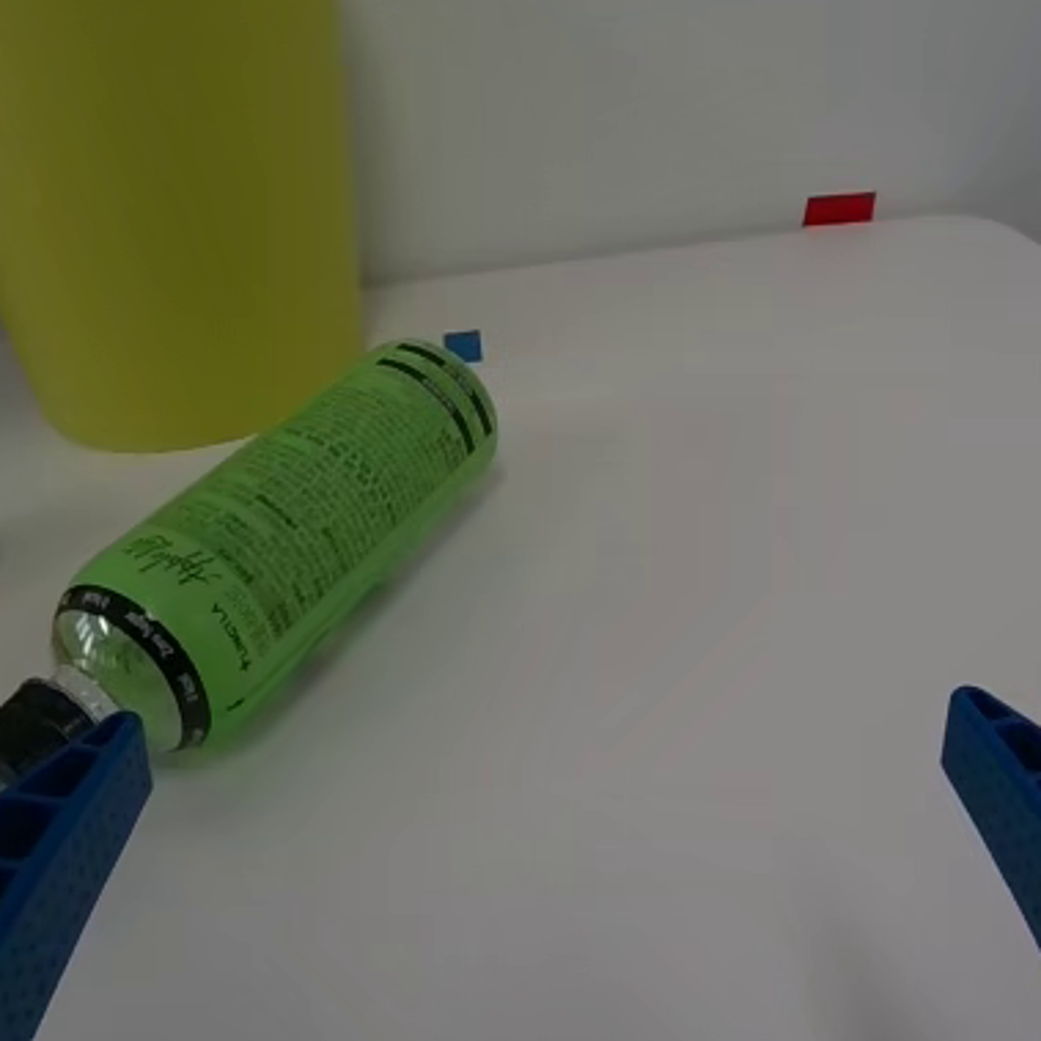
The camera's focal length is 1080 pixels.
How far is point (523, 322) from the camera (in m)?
0.57
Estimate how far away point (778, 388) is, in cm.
48.3
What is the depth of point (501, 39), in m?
0.59
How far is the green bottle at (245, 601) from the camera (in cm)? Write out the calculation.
True span ≈ 6.3 cm
Opposite edges: (155, 511), (304, 660)
Span in the image = √((304 − 155)² + (660 − 511)²) = 211 px
Depth = focal length × true span / span in the image = 1080 × 6.3 / 211 = 32.2 cm
